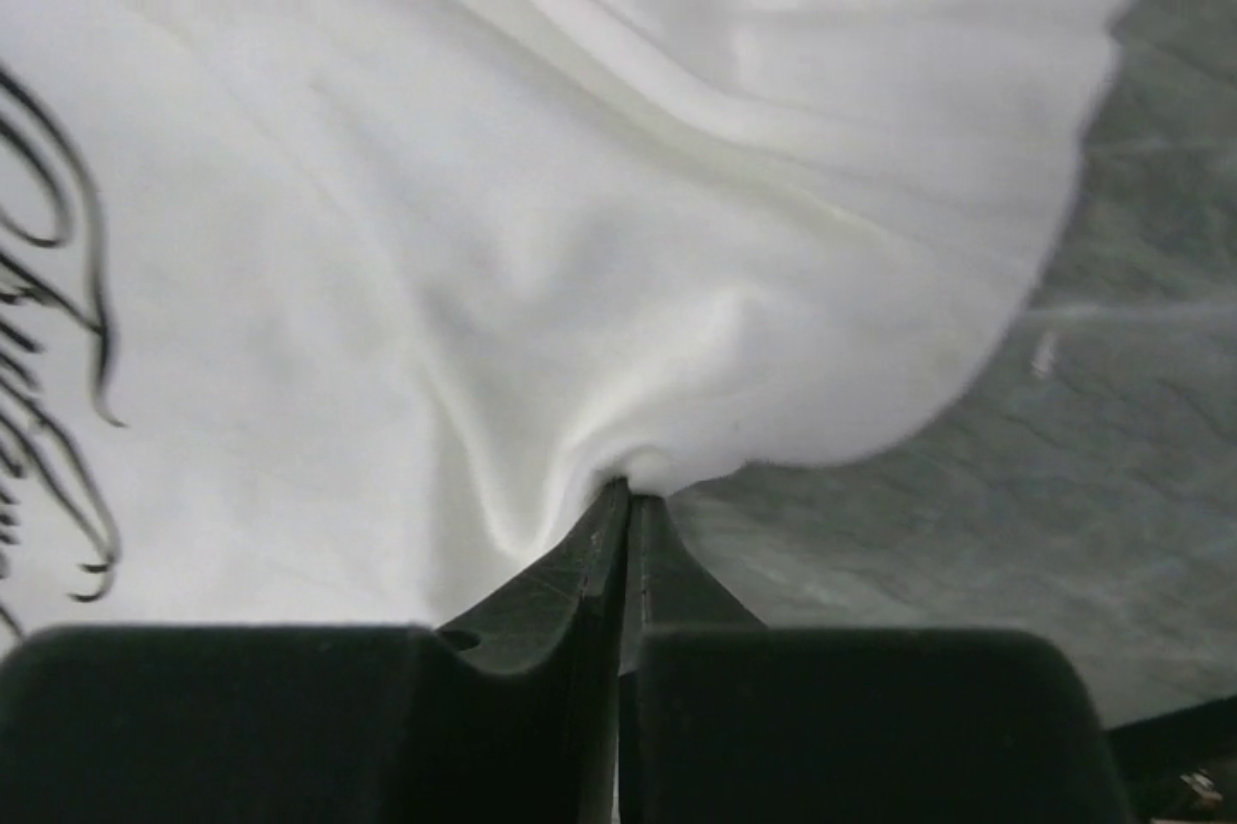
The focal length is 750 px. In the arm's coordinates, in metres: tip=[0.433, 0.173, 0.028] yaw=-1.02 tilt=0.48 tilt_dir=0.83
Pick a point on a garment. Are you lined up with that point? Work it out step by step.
Garment: pixel (390, 265)
Where the gripper would land: (640, 474)
Offset right in the picture ≈ -0.049 m
Offset up in the picture ≈ 0.044 m
Picture right, in the arm's axes = (cos(yaw), sin(yaw)) = (cos(-1.02), sin(-1.02)) = (0.523, -0.852)
Picture up, in the arm's axes = (-sin(yaw), cos(yaw)) = (0.852, 0.523)
Move = offset right * picture right + offset up * picture up = -0.049 * (0.523, -0.852) + 0.044 * (0.852, 0.523) = (0.012, 0.065) m
Goal = tip + move = (0.433, 0.173) + (0.012, 0.065) = (0.445, 0.238) m
Length of the move = sqrt(0.012^2 + 0.065^2) = 0.066 m
Lined up (within 0.02 m)? 0.066 >= 0.02, so no
